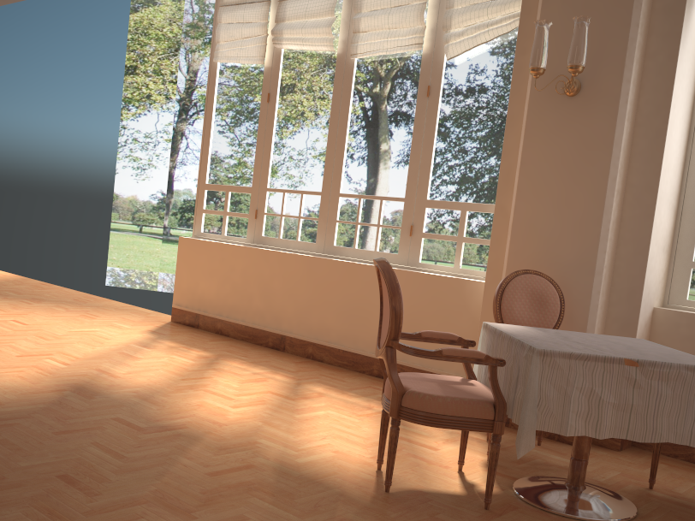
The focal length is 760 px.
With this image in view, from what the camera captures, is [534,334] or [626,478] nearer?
[534,334]

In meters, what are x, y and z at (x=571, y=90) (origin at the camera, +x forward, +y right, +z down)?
(4.22, 1.23, -0.93)

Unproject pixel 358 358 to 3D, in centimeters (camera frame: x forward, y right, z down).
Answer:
(559, 8, 73)

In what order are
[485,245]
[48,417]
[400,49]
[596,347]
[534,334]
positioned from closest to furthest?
[596,347], [534,334], [48,417], [485,245], [400,49]

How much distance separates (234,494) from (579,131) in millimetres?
2712

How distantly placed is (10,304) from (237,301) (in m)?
2.20

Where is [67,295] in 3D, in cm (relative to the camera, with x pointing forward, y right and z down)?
(812, -301, 38)

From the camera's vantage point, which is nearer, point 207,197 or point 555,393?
point 555,393

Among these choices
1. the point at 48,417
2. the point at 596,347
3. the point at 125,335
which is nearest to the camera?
the point at 596,347

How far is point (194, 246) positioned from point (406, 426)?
11.2ft

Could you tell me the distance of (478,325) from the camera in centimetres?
495

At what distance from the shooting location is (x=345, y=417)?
4176 mm

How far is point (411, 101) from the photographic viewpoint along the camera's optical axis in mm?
5593

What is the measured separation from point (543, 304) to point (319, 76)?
3.04 metres

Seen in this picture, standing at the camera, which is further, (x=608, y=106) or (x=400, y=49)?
(x=400, y=49)

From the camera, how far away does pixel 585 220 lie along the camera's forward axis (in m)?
4.15

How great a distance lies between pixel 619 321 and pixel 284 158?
3260 mm

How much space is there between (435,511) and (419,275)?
2.56 meters

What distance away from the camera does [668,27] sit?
13.4 ft

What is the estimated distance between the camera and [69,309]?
711cm

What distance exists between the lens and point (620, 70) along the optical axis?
4075mm

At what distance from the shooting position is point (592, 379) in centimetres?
278

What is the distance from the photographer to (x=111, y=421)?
11.7 ft
